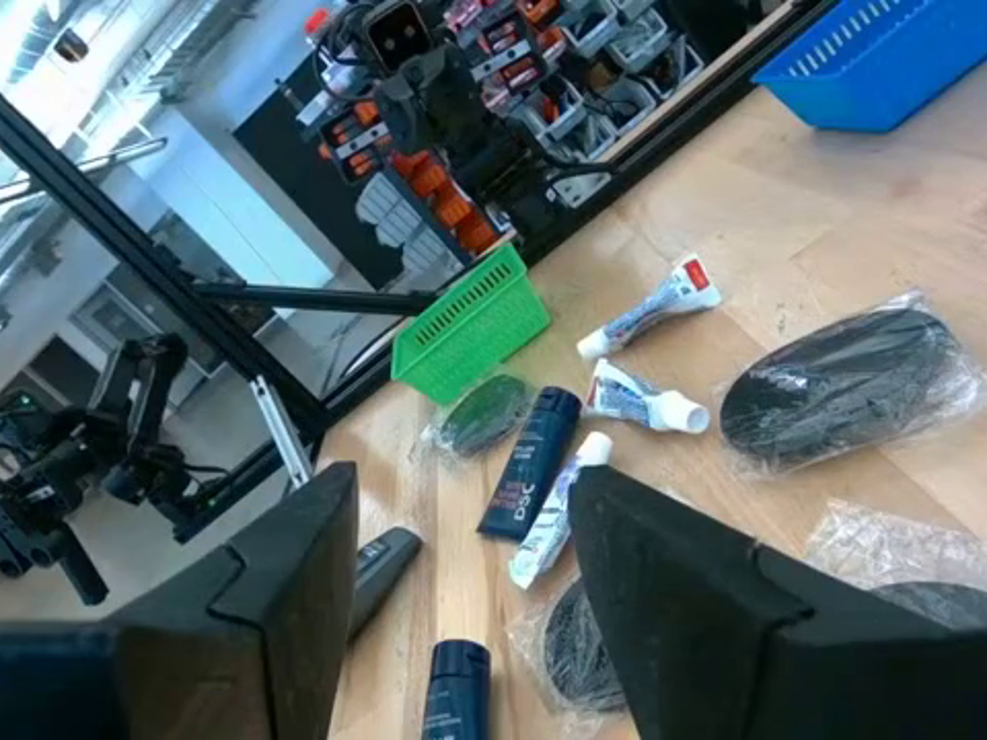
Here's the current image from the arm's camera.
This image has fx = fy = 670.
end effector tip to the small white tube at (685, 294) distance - 14.6 in.
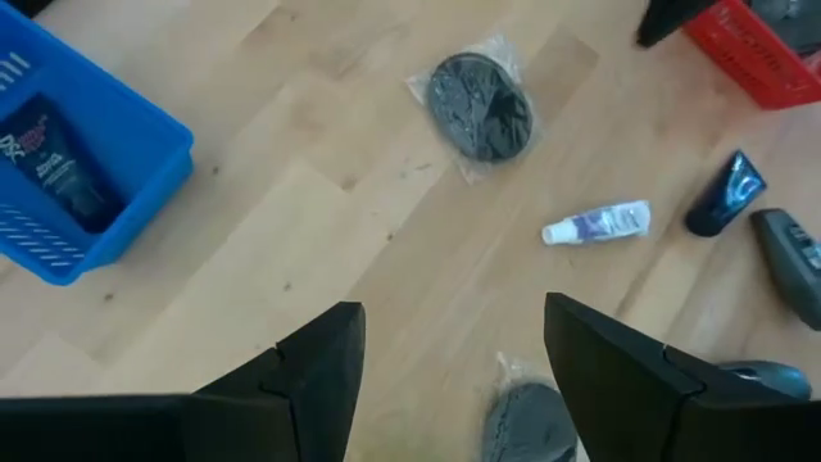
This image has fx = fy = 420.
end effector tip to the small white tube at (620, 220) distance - 11.3 in.
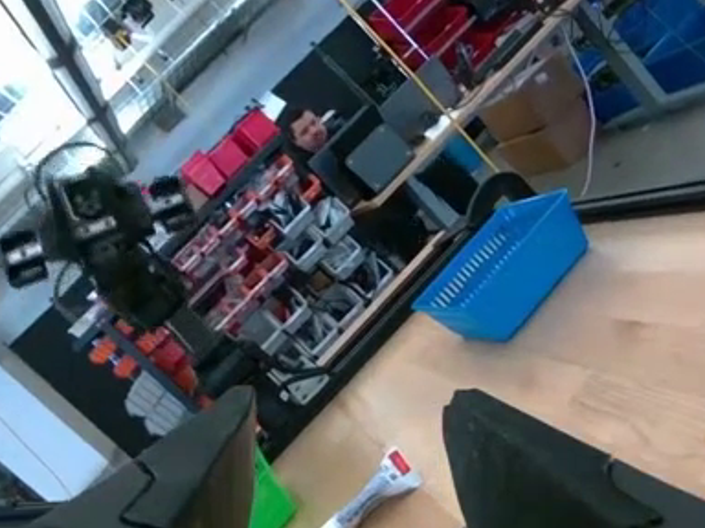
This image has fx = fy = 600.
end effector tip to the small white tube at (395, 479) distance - 15.2 in.
